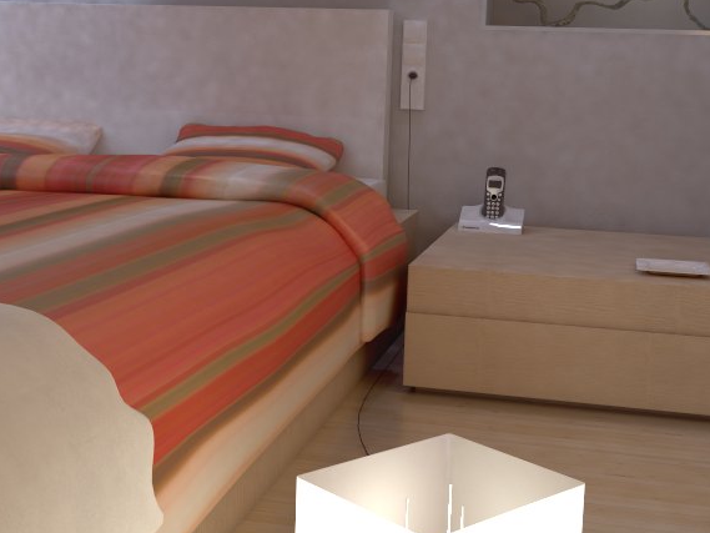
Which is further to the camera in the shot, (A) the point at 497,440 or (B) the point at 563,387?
(B) the point at 563,387

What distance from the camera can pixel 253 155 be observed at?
3.32 m

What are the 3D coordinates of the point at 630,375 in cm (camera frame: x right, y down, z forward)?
(66, 26, 265)

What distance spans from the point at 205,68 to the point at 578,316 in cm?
163

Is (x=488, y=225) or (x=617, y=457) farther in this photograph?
(x=488, y=225)

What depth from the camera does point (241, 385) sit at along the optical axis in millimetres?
1736

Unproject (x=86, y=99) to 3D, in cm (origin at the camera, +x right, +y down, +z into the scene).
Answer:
(-92, -57, 378)

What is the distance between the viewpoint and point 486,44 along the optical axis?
353 centimetres

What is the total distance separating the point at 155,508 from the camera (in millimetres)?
1396

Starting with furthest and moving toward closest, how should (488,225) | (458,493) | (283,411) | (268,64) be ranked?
(268,64) > (488,225) > (283,411) > (458,493)

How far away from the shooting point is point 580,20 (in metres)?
3.74

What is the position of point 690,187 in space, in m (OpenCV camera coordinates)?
(1.05, -0.25, 3.46)

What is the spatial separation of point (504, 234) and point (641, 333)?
2.53 ft

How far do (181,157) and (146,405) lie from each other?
151 cm

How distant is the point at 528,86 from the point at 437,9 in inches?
15.2

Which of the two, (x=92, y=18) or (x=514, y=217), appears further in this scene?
(x=92, y=18)

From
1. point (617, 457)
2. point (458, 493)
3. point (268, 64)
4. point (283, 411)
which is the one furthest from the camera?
point (268, 64)

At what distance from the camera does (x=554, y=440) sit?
8.16 feet

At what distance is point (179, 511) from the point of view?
149cm

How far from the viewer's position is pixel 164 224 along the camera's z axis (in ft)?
7.06

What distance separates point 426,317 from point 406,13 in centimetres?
126

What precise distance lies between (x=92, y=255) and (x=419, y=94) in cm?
197

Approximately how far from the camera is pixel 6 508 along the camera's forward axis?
1.09 metres
